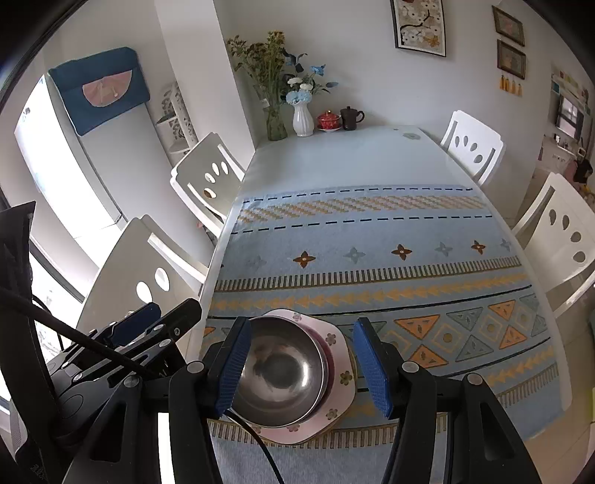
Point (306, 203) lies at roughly 573 millimeters from the camera.
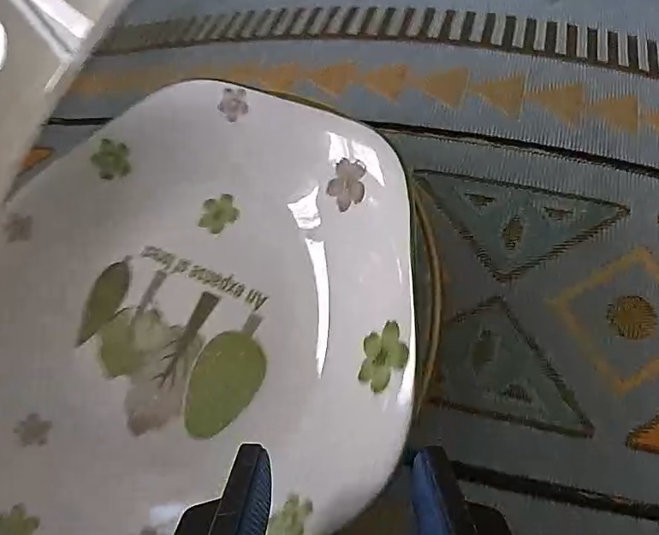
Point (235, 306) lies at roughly 180 millimeters from the camera.
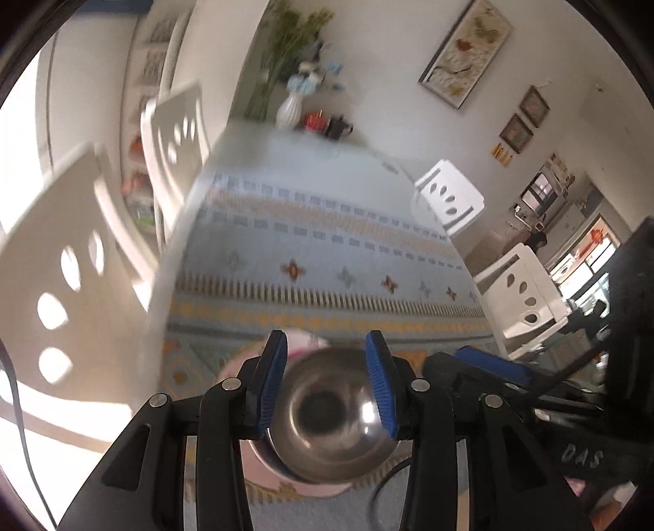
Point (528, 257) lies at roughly 707 millimeters from the camera.
